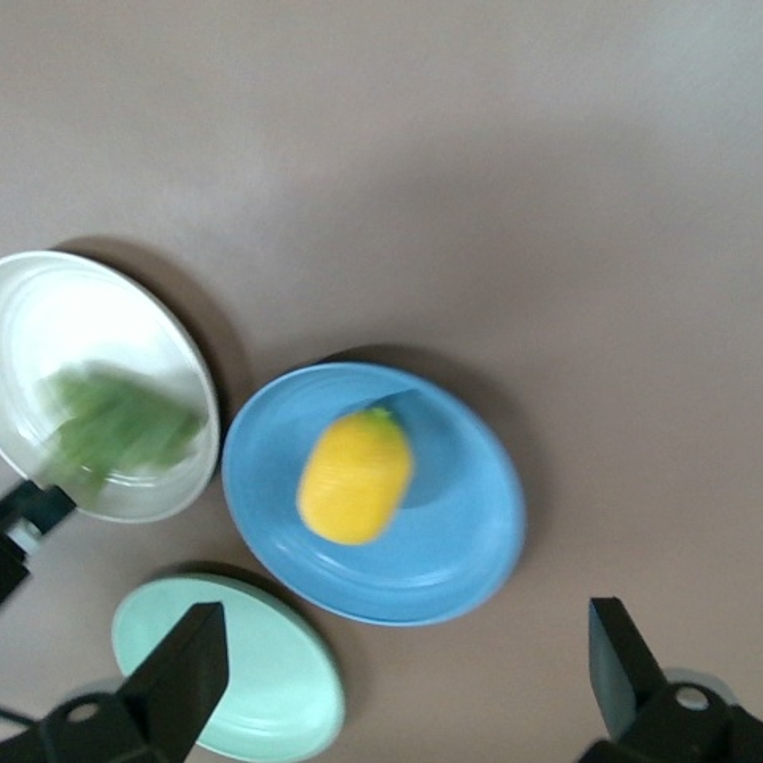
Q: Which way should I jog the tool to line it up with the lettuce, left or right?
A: Left.
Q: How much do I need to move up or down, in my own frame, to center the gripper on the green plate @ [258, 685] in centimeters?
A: Down 23.3 cm.
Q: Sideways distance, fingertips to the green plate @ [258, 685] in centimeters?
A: Left 14.8 cm.
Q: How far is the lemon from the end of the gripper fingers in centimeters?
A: 17.7 cm.
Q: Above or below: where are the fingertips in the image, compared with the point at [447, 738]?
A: Above.
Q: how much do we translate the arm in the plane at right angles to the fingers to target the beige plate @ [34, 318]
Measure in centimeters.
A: Left 27.5 cm, then up 7.4 cm.
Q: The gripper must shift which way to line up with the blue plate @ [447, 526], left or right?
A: Right.
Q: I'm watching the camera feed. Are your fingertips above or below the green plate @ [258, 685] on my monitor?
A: Above.
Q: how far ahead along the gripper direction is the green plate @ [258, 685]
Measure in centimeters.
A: 32.7 cm.
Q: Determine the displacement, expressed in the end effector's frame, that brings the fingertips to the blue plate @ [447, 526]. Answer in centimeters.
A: Right 1.1 cm, then down 6.4 cm, then forward 24.2 cm.
